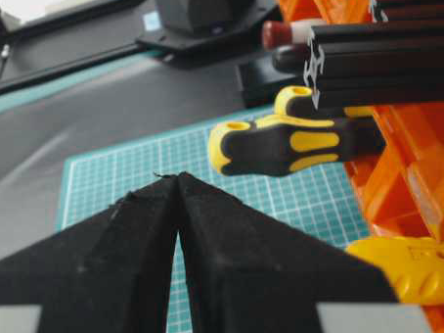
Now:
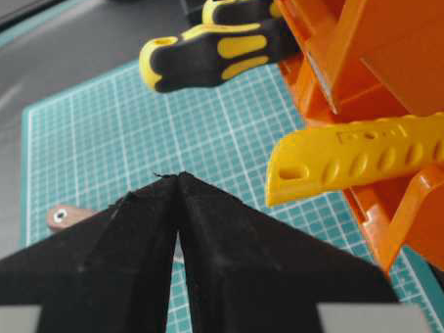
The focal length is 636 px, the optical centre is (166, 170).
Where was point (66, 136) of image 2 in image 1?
[105, 193]
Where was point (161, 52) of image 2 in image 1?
[233, 136]
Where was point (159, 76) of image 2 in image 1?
[228, 160]
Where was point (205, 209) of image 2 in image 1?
on the gripper
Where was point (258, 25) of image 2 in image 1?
[332, 123]
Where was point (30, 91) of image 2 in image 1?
[75, 142]
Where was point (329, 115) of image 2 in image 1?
[398, 225]
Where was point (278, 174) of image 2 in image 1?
hidden
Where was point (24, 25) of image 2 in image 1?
[78, 77]
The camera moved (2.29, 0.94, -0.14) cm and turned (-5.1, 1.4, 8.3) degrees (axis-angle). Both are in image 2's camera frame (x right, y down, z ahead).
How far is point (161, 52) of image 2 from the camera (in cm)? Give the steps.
Match in image 1: (233, 136)
Lens distortion: small
With the camera's turn undone = (233, 136) rotated by (5.1, -1.4, -8.3) degrees = (208, 71)
Shift in x = 208 − 161 = 47 px
Pixels from centre = 208 − 166 = 42 px
Depth = (focal length × move right − pixels from centre × move ahead) ÷ shift = (636 × 2.29 − 42 × (-0.14)) ÷ 47 = (1456.44 − (-5.88)) ÷ 47 = 1462.32 ÷ 47 = 31.1 cm
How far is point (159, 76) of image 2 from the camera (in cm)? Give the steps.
Match in image 1: (228, 160)
Lens distortion: small
With the camera's turn undone = (228, 160) rotated by (5.1, -1.4, -8.3) degrees = (207, 96)
Shift in x = 207 − 159 = 48 px
Pixels from centre = 207 − 166 = 41 px
Depth = (focal length × move right − pixels from centre × move ahead) ÷ shift = (636 × 2.29 − 41 × (-0.14)) ÷ 48 = (1456.44 − (-5.74)) ÷ 48 = 1462.18 ÷ 48 = 30.5 cm
